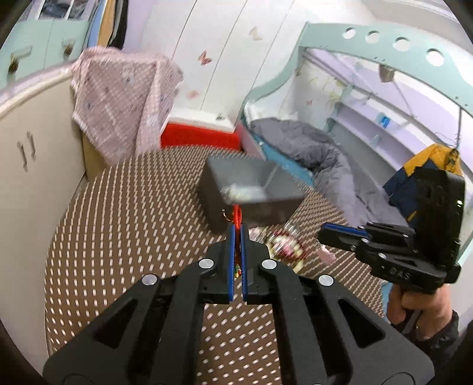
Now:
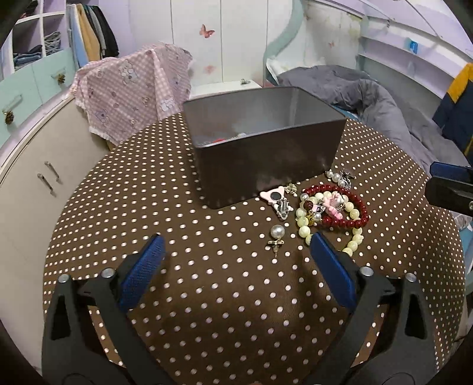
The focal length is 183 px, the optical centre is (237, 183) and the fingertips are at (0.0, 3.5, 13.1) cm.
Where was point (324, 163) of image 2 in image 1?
[283, 217]
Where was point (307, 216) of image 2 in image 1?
[271, 249]
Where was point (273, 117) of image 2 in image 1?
[253, 179]
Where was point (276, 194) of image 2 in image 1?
[254, 234]
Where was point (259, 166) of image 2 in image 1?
[244, 215]
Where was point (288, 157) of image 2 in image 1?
[264, 211]
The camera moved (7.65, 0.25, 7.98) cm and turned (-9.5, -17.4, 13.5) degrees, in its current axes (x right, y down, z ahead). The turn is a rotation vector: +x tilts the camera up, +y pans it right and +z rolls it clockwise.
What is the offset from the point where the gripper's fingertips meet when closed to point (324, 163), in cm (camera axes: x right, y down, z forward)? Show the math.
Same point in image 1: (283, 217)
Lens distortion: too large to triangulate
Estimated depth: about 17.4 cm
Right of the camera: about 9.0 cm
Down from the camera: about -2.0 cm
Offset = (right, down, depth) - fingertips = (9.0, -2.0, 17.4) - (0.0, 3.5, 13.1) = (9.0, -5.5, 4.3) cm
Between the fingers? no
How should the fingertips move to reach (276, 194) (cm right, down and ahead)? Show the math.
Same point in image 1: (254, 234)
Lens distortion: small
Without the rotation = (254, 234) rotated by (9.5, 17.4, -13.5) degrees = (321, 193)
Parallax in x = 321 - 276 = 45 px
Pixels from centre = 321 - 237 = 84 px
Depth = (focal length * move right - pixels from centre * move ahead) / parallax = (183 * 7.65 - 84 * 7.98) / 45 = (1399.95 - 670.32) / 45 = 729.63 / 45 = 16.2 cm
Right of the camera = (x - centre x) * depth / focal length = (276 - 237) * 16.2 / 183 = 3.5 cm
Down from the camera = (y - centre y) * depth / focal length = (194 - 183) * 16.2 / 183 = 1.0 cm
Offset = (right, down, depth) - fingertips = (3.5, 1.0, 16.2) - (0.0, 3.5, 13.1) = (3.5, -2.5, 3.1) cm
Between the fingers? no
